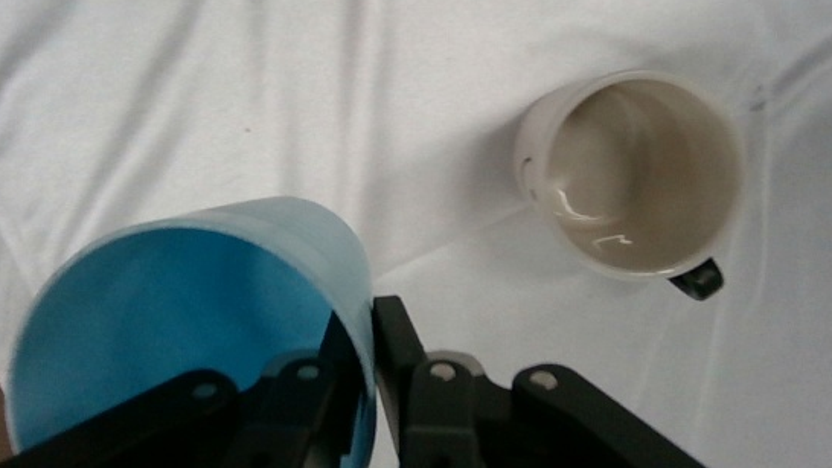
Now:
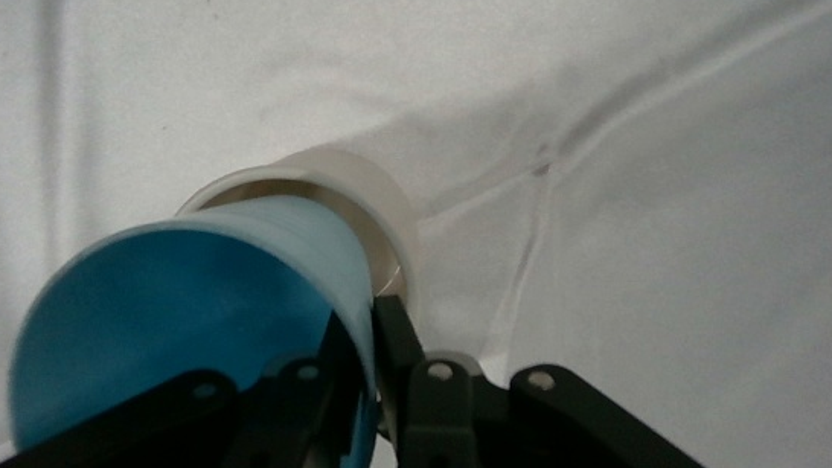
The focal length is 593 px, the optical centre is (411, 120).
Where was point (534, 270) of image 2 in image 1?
[746, 188]
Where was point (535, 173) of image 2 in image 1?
[753, 108]
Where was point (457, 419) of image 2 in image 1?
on the gripper
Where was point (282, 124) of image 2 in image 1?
[550, 59]
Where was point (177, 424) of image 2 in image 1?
on the gripper
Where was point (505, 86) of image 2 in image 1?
[731, 37]
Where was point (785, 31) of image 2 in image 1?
out of view
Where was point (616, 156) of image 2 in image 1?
[815, 98]
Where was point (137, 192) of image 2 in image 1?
[421, 112]
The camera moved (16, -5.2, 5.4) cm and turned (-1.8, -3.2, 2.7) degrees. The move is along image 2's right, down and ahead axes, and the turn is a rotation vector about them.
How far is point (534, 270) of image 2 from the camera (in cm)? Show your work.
Match in image 1: (746, 188)
Lens distortion: small
Corrected for the turn = (746, 188) rotated by (1.8, 3.2, -2.7) degrees = (793, 154)
Disparity in x = 793 - 534 = 259 px
Pixels from centre = 793 - 411 = 382 px
Depth = (focal length * move right - pixels from centre * move ahead) / disparity = (593 * 16 - 382 * 5.4) / 259 = (9488 - 2062.8) / 259 = 7425.2 / 259 = 28.7 cm
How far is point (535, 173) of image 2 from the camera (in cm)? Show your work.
Match in image 1: (753, 108)
Lens distortion: small
Corrected for the turn = (753, 108) rotated by (1.8, 3.2, -2.7) degrees = (798, 71)
Disparity in x = 798 - 535 = 263 px
Pixels from centre = 798 - 411 = 387 px
Depth = (focal length * move right - pixels from centre * move ahead) / disparity = (593 * 16 - 387 * 5.4) / 263 = (9488 - 2089.8) / 263 = 7398.2 / 263 = 28.1 cm
